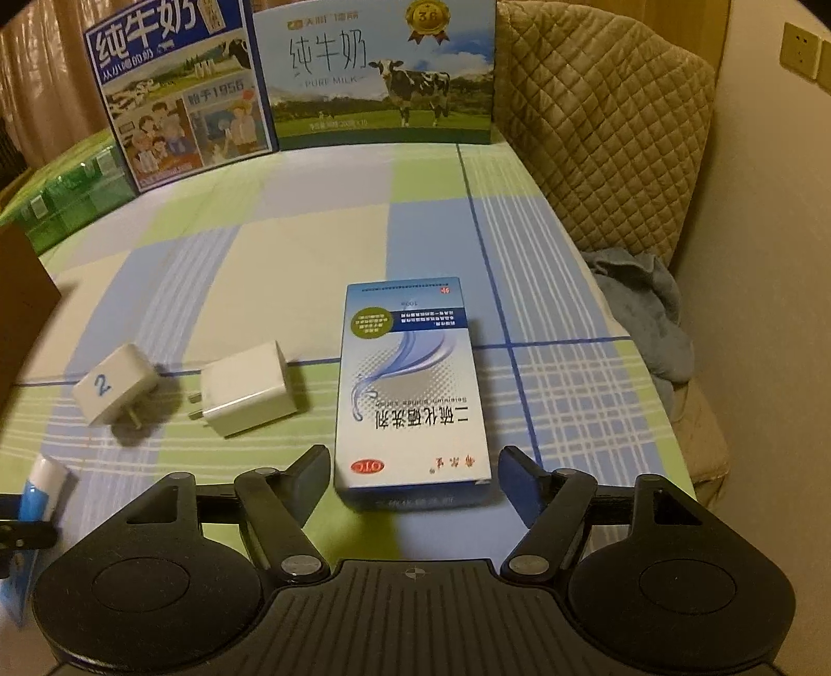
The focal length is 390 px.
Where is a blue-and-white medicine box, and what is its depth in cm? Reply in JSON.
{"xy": [410, 384], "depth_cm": 17.7}
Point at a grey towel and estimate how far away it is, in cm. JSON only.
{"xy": [643, 306], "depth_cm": 62.1}
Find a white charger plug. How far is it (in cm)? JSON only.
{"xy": [247, 395], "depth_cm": 19.5}
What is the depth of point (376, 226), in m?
0.320
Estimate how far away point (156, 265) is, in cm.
31.3
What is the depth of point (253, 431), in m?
0.209
